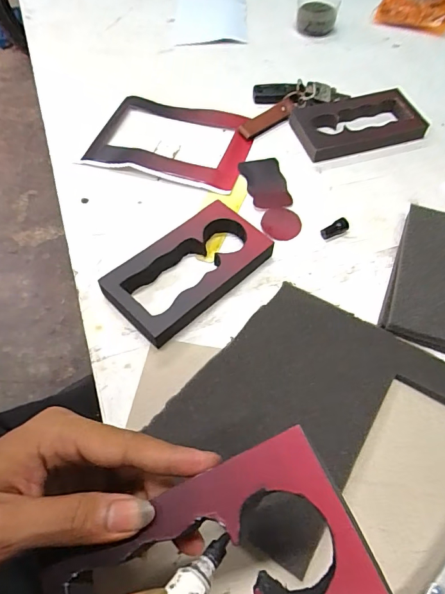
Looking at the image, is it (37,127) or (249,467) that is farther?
(37,127)

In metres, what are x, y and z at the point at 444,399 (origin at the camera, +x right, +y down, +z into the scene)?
(0.174, 0.081, 0.308)

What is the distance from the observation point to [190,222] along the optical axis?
15.25 inches

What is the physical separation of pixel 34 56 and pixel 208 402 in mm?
671

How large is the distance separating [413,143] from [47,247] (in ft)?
3.942

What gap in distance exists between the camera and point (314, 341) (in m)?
0.336

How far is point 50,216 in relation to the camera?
1388 mm

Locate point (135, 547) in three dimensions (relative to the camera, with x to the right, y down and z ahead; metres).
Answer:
(-0.041, 0.117, 0.183)

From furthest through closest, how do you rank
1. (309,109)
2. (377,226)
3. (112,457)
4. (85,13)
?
(85,13) > (309,109) > (377,226) > (112,457)

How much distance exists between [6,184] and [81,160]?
1.302 metres

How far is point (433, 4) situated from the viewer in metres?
0.588

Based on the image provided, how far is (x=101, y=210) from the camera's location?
440mm

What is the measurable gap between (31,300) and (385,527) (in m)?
1.196

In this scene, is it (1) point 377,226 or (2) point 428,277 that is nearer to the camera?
(2) point 428,277

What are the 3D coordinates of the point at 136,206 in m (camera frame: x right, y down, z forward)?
(-0.096, -0.101, 0.439)

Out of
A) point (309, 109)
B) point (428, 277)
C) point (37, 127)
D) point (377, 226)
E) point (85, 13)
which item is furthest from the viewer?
point (37, 127)

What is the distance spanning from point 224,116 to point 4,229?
1.186 meters

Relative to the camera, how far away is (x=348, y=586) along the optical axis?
6.04 inches

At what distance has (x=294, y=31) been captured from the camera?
603mm

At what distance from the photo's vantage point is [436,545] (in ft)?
0.861

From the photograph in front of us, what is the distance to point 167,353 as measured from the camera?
13.37 inches

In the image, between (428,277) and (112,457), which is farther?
(428,277)

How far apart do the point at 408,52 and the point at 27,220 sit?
4.239 feet
